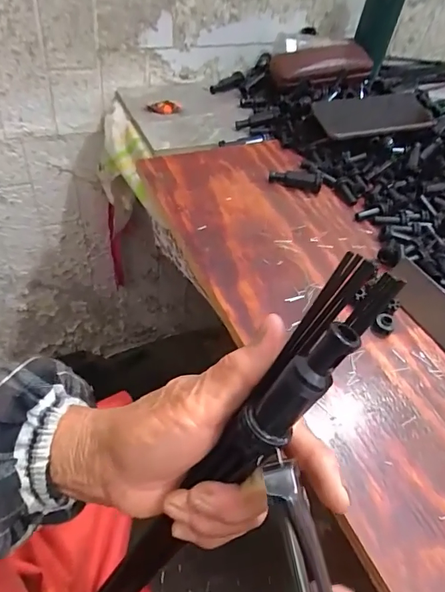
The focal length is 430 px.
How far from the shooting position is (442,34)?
2.965 ft

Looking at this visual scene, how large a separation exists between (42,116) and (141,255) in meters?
0.424

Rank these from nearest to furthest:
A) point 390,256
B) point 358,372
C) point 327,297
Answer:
1. point 327,297
2. point 358,372
3. point 390,256

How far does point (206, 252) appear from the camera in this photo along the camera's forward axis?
0.449 meters

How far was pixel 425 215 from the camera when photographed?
0.508 m

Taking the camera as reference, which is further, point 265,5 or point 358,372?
point 265,5

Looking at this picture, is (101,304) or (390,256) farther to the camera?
(101,304)

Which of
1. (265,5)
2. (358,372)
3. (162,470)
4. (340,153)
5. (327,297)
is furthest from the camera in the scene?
(265,5)

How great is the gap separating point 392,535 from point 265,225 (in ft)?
1.060

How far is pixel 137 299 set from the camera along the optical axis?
3.804 ft

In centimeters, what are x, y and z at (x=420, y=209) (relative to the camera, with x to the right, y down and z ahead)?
(23.8, -10.3, 51.3)

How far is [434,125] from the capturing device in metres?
0.617

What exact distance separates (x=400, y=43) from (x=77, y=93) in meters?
0.649

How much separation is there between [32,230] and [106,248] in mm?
161

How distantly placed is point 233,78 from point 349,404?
0.625 metres

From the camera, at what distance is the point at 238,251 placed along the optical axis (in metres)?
0.456

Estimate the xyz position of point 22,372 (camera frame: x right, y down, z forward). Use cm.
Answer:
(-11.1, 4.3, 23.8)

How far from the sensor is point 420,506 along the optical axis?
0.972 feet

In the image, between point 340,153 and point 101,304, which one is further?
point 101,304

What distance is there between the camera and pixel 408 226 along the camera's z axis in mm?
496

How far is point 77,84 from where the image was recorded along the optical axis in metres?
0.682

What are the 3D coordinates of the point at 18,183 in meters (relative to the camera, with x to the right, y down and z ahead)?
(-0.361, -0.200, 0.759)

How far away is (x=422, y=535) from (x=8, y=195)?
2.569ft
